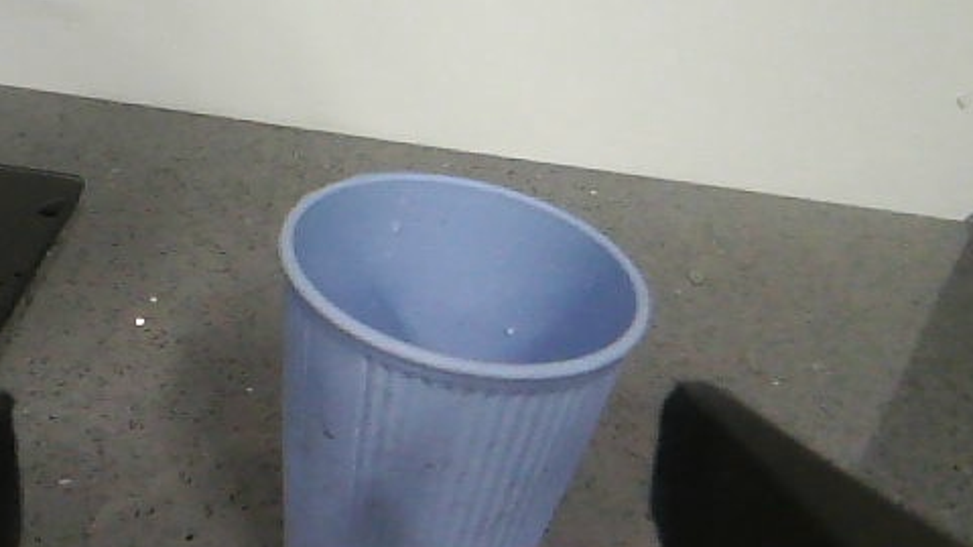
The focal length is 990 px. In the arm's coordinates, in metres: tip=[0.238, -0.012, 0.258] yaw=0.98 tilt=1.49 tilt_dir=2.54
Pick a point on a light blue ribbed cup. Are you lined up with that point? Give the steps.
Light blue ribbed cup: at (464, 318)
Where the gripper would land if it went straight down: below the image
Gap right in the image ≈ 0.040 m
Gap up in the image ≈ 0.133 m
Image right, in the arm's axes = (cos(yaw), sin(yaw)) = (cos(0.98), sin(0.98)) = (0.557, 0.830)
Image up, in the arm's axes = (-sin(yaw), cos(yaw)) = (-0.830, 0.557)
Move = gap right × image right + gap up × image up = 0.040 × (0.557, 0.830) + 0.133 × (-0.830, 0.557) = (-0.088, 0.107) m
New position = tip + move = (0.238, -0.012) + (-0.088, 0.107) = (0.150, 0.095) m
Length of the move = √((-0.088)² + 0.107²) = 0.139 m
Lined up (within 0.02 m)? 0.139 ≥ 0.02, so no
